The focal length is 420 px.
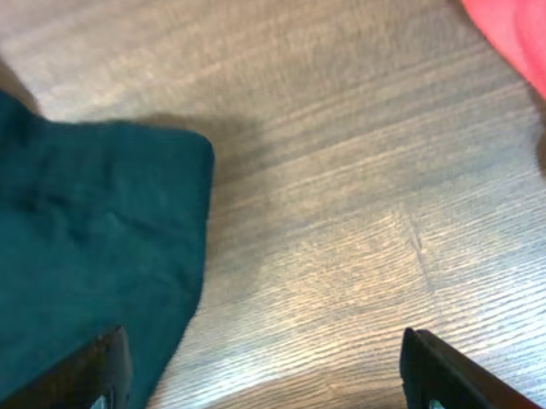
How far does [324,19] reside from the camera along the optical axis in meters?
0.238

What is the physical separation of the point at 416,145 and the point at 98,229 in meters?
0.195

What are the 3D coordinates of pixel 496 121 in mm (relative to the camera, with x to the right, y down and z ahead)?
(128, -47, 234)

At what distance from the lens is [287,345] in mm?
251

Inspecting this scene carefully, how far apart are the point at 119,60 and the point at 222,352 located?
0.188 m

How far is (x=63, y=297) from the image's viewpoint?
0.258m

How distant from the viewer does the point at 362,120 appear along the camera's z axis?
0.786 feet

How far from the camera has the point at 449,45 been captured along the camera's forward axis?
23.3 centimetres

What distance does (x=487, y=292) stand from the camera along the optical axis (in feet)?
0.788

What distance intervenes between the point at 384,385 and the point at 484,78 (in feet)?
0.619

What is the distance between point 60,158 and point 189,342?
138 millimetres

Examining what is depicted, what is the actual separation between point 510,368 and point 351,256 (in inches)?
4.48

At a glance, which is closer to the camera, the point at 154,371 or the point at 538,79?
the point at 538,79

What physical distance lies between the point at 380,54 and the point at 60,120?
197 mm

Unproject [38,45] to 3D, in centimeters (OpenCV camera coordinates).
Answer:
(-14.4, -9.8, 25.1)

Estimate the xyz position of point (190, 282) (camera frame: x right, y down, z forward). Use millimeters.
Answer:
(-49, 47, 250)

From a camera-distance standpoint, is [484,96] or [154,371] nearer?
[484,96]

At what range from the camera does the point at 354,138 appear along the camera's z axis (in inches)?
9.47

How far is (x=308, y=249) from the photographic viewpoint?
0.247 meters

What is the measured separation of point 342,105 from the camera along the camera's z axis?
240 millimetres

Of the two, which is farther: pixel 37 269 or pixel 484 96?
pixel 37 269
